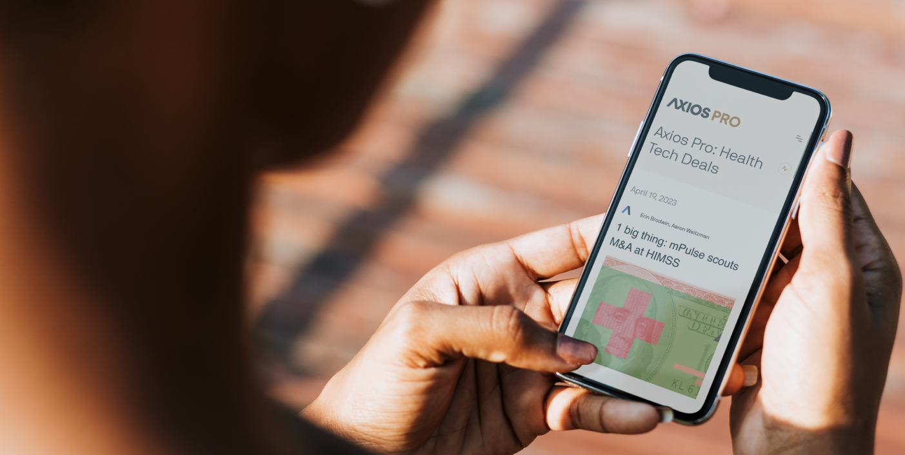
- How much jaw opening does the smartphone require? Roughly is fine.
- In reality, the smartphone is 67 mm wide.
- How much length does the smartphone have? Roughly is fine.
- A ruler laid along the smartphone would read about 136 mm.
